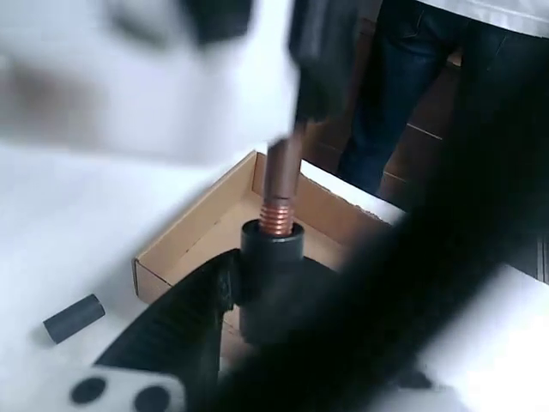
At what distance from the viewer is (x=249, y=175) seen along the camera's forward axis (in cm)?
36.8

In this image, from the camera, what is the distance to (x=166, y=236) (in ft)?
0.931

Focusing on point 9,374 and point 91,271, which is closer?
point 9,374

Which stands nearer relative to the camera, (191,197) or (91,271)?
(91,271)

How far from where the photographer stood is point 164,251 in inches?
11.42

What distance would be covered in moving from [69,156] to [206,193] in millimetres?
155

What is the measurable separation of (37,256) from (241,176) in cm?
17.4

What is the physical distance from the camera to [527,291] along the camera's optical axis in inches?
15.17

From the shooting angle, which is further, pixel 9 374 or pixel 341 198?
pixel 341 198

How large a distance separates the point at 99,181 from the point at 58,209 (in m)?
0.044

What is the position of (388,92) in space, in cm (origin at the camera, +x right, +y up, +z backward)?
(29.1, 31.1, -105.8)

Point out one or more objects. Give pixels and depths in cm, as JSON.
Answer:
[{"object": "sleeve", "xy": [273, 262], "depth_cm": 12.6}]

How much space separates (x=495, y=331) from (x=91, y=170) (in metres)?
0.397

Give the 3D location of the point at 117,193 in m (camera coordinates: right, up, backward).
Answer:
(-0.150, 0.012, -0.354)

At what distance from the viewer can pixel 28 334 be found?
0.259m

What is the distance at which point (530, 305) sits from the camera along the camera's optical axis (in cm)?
37.4

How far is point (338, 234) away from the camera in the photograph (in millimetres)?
366

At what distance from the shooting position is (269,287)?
0.128 m
